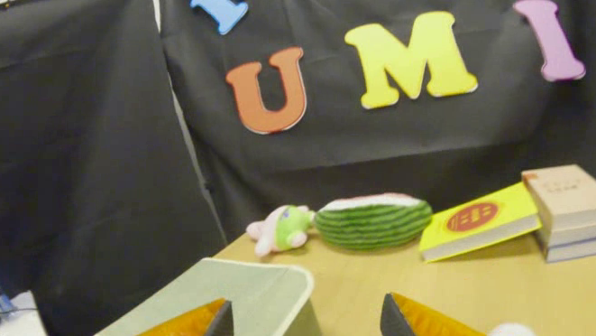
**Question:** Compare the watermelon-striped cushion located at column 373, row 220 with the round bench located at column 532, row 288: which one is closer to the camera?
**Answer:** The round bench.

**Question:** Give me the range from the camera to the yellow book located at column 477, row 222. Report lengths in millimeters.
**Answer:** 547 millimeters.

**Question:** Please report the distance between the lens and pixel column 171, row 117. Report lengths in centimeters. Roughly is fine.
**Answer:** 122 centimeters.

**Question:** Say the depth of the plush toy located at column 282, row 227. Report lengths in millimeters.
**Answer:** 781 millimeters.

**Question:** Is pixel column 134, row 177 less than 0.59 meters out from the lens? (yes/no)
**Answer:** No.

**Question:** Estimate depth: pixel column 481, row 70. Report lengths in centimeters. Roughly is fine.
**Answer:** 72 centimeters.

